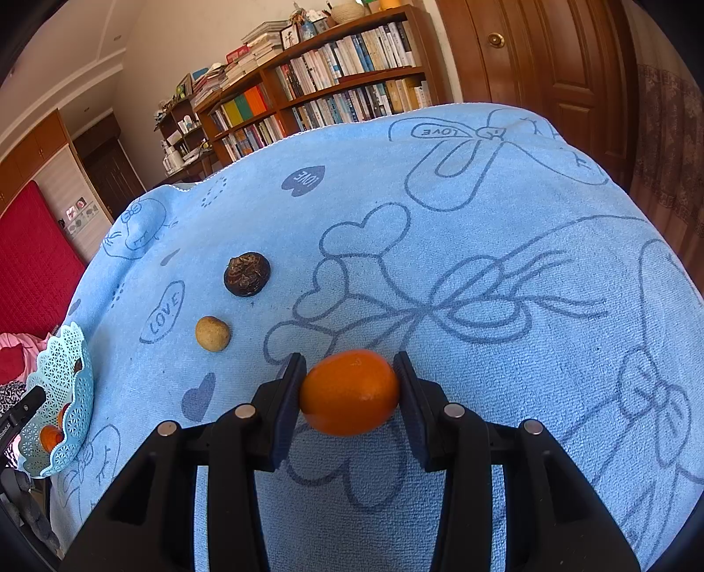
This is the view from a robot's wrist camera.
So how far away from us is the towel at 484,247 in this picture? 6.5 inches.
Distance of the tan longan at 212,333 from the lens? 6.7 inches.
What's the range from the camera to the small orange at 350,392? 3.7 inches.
